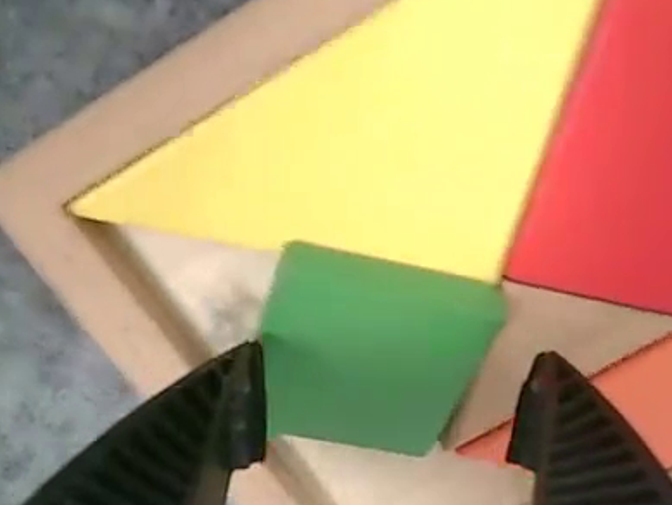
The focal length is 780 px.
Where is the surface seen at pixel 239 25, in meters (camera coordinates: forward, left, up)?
(0.115, 0.014, 0.034)

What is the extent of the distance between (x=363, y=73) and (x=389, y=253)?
31 mm

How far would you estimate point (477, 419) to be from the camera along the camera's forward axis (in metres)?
0.15

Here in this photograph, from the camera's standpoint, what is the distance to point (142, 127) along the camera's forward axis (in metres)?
0.12

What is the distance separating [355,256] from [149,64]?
0.148 ft

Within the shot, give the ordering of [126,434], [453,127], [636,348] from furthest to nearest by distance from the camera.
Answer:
1. [636,348]
2. [453,127]
3. [126,434]

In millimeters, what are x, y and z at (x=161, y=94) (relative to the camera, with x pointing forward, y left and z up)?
(118, 26, 24)

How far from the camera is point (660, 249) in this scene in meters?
0.14

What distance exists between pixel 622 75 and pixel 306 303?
2.42 inches

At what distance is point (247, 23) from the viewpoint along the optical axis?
4.55 inches

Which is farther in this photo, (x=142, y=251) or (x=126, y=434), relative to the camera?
(x=142, y=251)

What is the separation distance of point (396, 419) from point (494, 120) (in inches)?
2.15

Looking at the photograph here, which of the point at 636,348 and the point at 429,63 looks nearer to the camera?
the point at 429,63

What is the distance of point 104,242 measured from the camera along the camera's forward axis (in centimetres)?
12.9

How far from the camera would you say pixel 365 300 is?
12.8 cm

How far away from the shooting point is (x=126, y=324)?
0.13 m

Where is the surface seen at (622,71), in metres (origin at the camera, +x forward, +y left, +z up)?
(0.124, -0.045, 0.028)

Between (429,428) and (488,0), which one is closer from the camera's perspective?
(488,0)

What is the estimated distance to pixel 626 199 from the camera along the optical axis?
0.13 m

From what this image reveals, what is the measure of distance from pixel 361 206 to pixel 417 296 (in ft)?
0.06

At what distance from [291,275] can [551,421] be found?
4.5 cm

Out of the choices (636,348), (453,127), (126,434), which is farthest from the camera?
(636,348)

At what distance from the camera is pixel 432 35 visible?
11.9 centimetres
